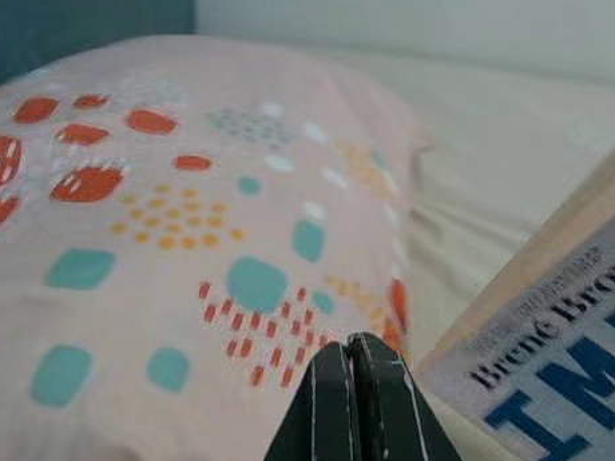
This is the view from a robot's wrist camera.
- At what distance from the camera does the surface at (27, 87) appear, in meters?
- It's about 0.384 m away.
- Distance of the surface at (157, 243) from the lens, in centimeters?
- Roughly 24.0 cm.
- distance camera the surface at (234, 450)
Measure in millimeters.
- About 190 mm.
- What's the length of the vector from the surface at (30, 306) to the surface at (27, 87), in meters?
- About 0.236 m.
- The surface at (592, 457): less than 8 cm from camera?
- no
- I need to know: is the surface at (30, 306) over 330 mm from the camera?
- no
